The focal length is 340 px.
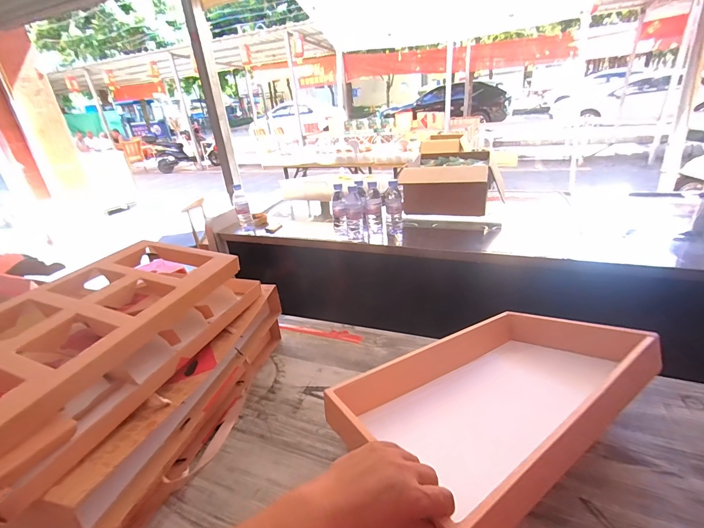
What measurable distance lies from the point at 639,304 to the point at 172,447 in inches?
45.98

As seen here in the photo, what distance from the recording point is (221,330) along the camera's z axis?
2.136ft

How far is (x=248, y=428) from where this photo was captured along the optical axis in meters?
0.618

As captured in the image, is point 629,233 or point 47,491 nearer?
point 47,491

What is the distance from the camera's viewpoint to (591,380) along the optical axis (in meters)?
0.662

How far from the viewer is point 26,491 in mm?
365

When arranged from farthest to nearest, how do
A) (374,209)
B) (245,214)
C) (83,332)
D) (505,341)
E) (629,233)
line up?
(629,233) → (245,214) → (374,209) → (505,341) → (83,332)

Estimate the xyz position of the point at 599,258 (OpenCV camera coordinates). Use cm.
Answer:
(157.2, -3.5, 217.0)

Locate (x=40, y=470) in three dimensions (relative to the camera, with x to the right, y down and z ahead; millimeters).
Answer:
(-348, 230, 380)

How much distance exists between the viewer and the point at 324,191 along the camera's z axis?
1.541 meters

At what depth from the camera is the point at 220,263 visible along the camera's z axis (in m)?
0.663

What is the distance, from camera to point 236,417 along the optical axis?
0.641 metres

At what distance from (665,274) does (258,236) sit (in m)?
1.267

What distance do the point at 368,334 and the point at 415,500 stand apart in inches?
20.40

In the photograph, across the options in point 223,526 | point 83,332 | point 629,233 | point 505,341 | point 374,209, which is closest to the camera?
point 223,526

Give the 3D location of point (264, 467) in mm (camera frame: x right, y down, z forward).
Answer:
(-141, 326, 547)

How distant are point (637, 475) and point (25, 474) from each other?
0.775m

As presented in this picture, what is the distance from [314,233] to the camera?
4.276ft

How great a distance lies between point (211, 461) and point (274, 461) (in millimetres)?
106

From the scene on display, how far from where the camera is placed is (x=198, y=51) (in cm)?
224.1

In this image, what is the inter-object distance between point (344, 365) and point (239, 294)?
0.918 ft

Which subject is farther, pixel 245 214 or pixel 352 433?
pixel 245 214

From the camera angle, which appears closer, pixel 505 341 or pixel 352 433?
pixel 352 433
